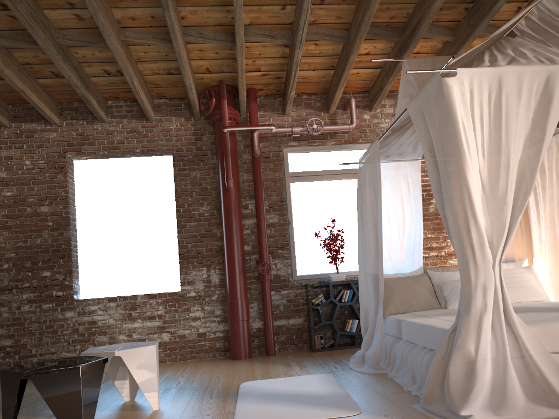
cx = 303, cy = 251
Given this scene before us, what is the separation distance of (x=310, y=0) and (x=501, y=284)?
2808 mm

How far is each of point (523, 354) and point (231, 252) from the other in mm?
3774

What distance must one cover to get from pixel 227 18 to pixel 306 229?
2757mm

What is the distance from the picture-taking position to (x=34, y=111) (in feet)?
19.8

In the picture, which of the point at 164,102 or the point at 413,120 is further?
the point at 164,102

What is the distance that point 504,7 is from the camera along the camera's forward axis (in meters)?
4.85

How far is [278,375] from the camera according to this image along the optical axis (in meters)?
4.65

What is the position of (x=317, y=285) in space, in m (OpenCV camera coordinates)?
(0.17, 0.42, 5.97)

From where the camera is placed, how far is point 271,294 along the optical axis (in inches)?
236

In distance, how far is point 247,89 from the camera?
6.14 m

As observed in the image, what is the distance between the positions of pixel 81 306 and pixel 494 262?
4.98 metres

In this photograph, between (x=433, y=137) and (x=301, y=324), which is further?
(x=301, y=324)

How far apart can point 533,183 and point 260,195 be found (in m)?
3.69

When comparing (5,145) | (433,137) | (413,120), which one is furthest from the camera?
(5,145)

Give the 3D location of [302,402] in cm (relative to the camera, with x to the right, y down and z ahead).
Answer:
(0, 110, 349)

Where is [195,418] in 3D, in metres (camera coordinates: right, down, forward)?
(-0.74, 1.16, 3.33)

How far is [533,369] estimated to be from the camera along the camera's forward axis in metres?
2.81

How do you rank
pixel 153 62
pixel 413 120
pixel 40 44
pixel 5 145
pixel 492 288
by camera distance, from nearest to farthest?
pixel 492 288, pixel 413 120, pixel 40 44, pixel 153 62, pixel 5 145

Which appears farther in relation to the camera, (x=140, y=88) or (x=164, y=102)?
(x=164, y=102)

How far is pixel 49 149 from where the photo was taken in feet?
19.8

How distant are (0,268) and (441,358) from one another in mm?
5397

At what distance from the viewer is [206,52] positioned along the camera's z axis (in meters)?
5.19

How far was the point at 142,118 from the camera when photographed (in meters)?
6.18
